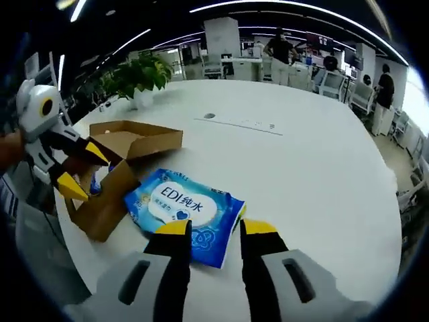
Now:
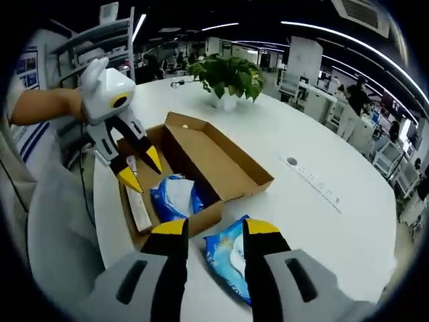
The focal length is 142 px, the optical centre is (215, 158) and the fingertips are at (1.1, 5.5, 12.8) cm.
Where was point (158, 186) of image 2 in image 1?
[92, 180]
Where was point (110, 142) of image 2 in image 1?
[46, 155]
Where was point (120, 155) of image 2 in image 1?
[58, 165]
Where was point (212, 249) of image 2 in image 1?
[135, 208]
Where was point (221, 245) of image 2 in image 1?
[143, 202]
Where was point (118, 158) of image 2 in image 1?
[55, 167]
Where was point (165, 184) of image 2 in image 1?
[94, 175]
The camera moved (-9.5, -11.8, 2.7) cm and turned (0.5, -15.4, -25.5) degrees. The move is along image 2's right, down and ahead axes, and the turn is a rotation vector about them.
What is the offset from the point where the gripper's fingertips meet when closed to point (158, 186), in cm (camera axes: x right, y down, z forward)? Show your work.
In image 1: (92, 180)
Lens distortion: too large to triangulate
Depth by eye ~ 28.0 cm
Right of the camera ~ -12.0 cm
Down from the camera ~ 6.0 cm
Offset = (right, down, depth) - fingertips = (-12.0, 6.0, 28.0) - (1.1, 5.5, 12.8) = (-13.1, 0.5, 15.2) cm
Between the fingers? no
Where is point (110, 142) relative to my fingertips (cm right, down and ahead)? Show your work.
In image 1: (46, 155)
Lens distortion: too large to triangulate
Depth by eye ~ 16.5 cm
Right of the camera ~ -15.4 cm
Down from the camera ~ -2.3 cm
Offset = (right, down, depth) - fingertips = (-15.4, -2.3, 16.5) - (1.1, 5.5, 12.8) = (-16.5, -7.8, 3.7) cm
Between the fingers? no
